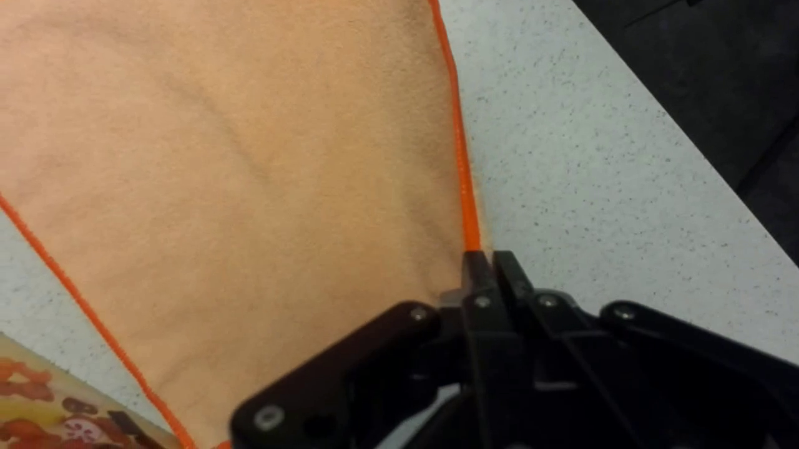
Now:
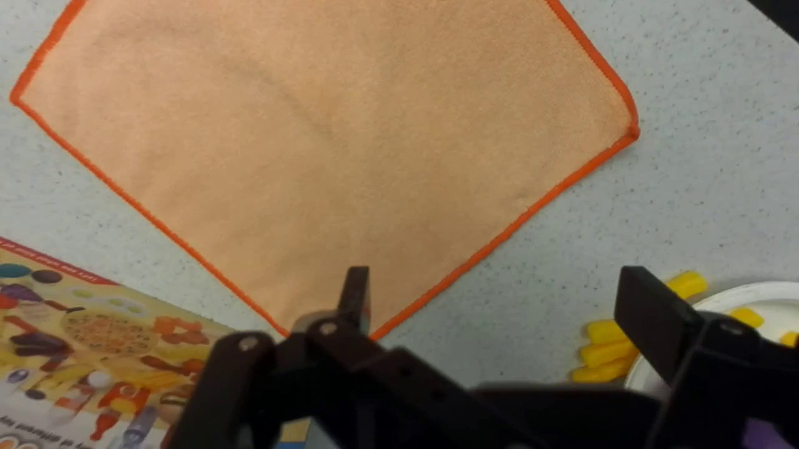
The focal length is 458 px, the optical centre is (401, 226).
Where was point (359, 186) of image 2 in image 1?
[287, 241]
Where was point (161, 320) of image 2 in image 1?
[0, 362]
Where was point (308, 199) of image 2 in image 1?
[225, 245]
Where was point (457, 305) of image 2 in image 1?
hidden
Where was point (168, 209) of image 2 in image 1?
[52, 227]
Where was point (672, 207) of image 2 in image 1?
hidden
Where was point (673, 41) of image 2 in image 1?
[621, 160]
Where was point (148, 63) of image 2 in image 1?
[78, 61]
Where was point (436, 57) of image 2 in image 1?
[395, 125]
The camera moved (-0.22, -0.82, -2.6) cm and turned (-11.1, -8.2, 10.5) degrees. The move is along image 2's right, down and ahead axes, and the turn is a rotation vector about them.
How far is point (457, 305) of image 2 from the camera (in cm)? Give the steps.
In image 1: hidden, so can't triangulate
Depth by eye ≈ 32.0 cm
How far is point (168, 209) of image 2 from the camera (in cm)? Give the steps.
In image 1: (52, 227)
Lens distortion: small
With the camera's turn undone = (52, 227) rotated by (11.1, 8.2, -10.5) degrees = (142, 195)
Shift in x = 142 − 168 = -26 px
Pixels from centre = 142 − 401 = -259 px
Depth = (focal length × move right − pixels from centre × move ahead) ÷ shift = (458 × (-0.22) − (-259) × (-2.6)) ÷ (-26) = (-100.76 − 673.4) ÷ (-26) = -774.16 ÷ (-26) = 29.8 cm
